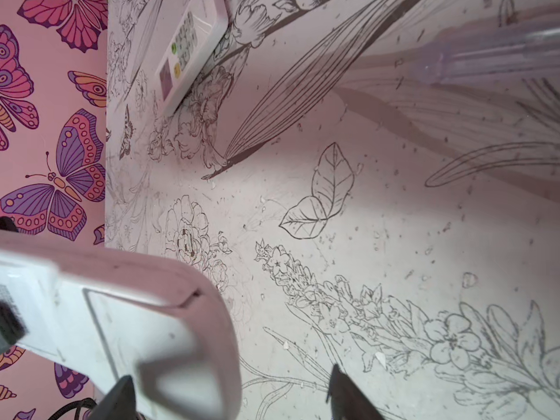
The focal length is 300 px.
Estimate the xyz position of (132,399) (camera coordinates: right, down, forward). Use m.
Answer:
(-0.045, 0.055, 0.084)

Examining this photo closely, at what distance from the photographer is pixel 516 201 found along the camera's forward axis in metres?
0.132

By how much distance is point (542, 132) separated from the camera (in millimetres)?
128

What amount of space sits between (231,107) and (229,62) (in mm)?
38

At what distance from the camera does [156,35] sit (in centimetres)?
38.5

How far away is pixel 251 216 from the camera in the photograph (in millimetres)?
240

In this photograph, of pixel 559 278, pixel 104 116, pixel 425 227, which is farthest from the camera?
pixel 104 116

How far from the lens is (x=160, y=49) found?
0.373m

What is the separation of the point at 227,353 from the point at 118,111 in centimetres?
54.9

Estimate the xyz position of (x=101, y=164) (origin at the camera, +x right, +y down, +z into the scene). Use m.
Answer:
(-0.404, -0.097, 0.621)

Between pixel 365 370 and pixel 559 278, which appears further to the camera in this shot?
pixel 365 370

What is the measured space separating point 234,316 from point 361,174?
156 mm

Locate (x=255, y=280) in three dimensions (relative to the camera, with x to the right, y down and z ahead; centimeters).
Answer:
(-2.1, 5.3, 23.7)

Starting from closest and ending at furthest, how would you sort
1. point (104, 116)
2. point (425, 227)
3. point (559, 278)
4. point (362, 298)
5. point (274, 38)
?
point (559, 278) < point (425, 227) < point (362, 298) < point (274, 38) < point (104, 116)

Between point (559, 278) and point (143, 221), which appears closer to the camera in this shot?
point (559, 278)

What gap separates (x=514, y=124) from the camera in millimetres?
133

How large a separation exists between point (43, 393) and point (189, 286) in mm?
767

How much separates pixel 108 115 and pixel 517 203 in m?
0.621

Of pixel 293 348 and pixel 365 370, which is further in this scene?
pixel 293 348

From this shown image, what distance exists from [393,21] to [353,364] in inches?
6.79

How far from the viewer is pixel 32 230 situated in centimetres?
53.0

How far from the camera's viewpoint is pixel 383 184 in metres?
0.167

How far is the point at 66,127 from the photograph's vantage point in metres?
0.568
